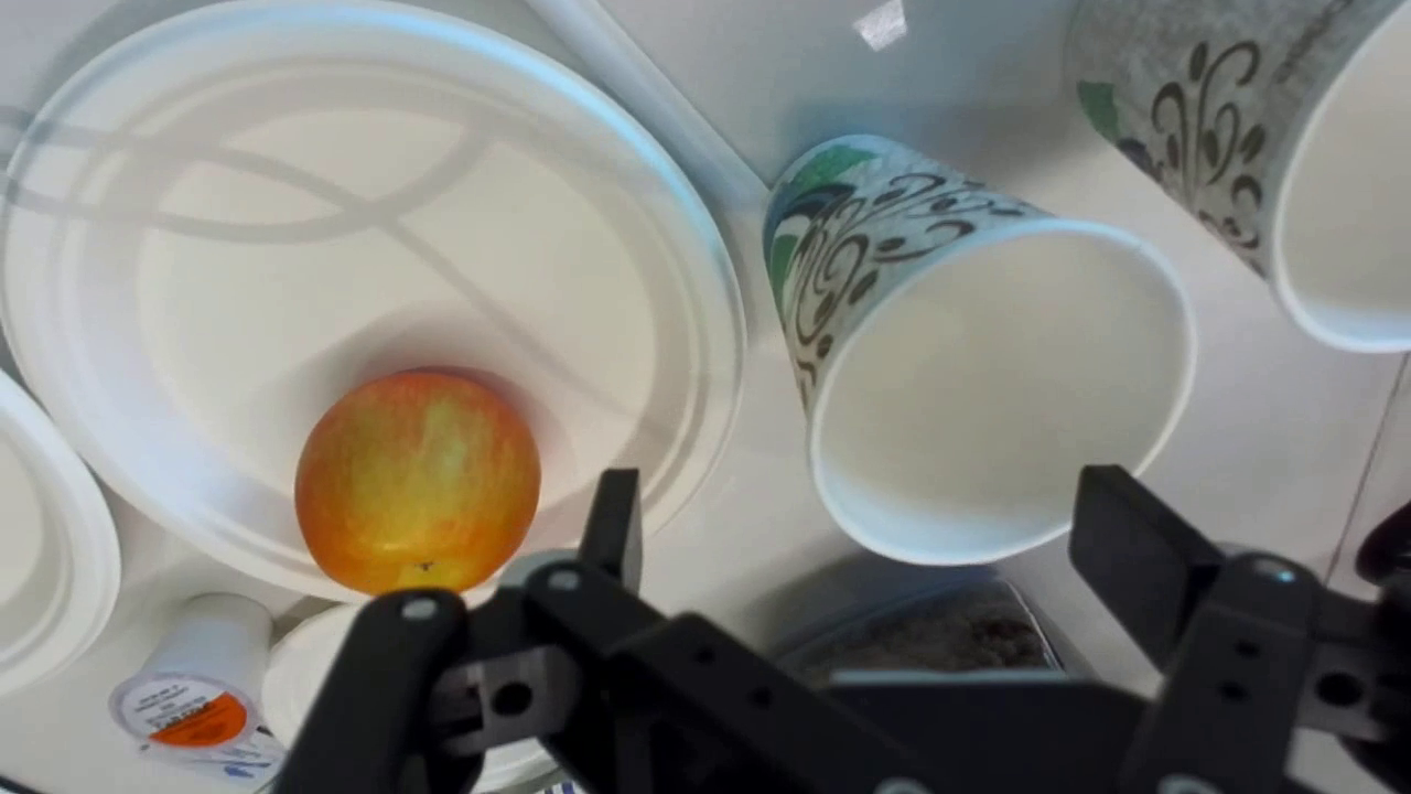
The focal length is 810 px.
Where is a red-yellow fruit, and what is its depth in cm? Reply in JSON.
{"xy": [424, 480], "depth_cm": 24.4}
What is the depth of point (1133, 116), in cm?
20.1
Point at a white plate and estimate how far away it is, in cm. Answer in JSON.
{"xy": [552, 220], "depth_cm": 25.3}
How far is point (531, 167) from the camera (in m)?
0.24
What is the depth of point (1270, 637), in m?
0.09
